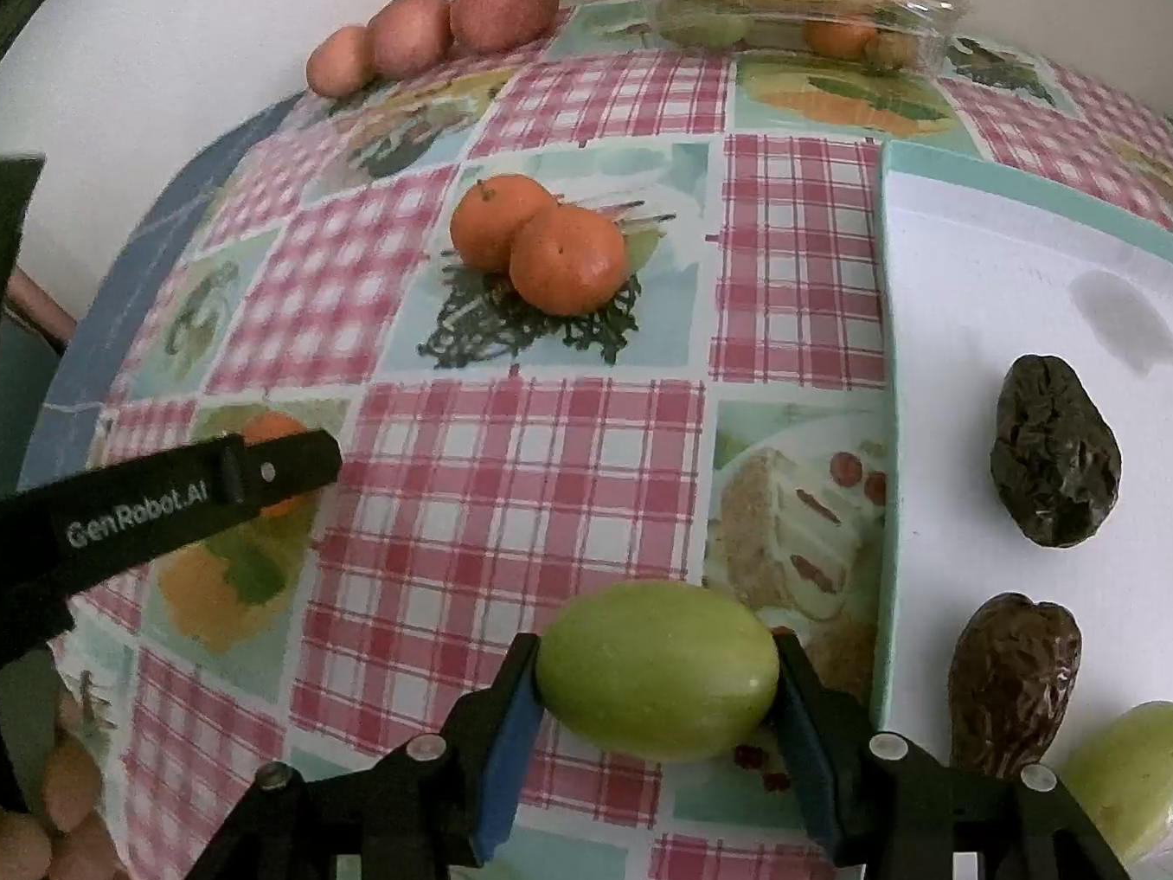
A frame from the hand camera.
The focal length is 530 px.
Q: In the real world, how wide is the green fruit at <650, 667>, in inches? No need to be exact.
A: 2 in
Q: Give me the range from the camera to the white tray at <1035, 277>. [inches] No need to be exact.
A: 6 in
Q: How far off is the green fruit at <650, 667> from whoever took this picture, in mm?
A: 93 mm
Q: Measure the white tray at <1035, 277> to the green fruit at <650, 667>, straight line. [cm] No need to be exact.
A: 19 cm
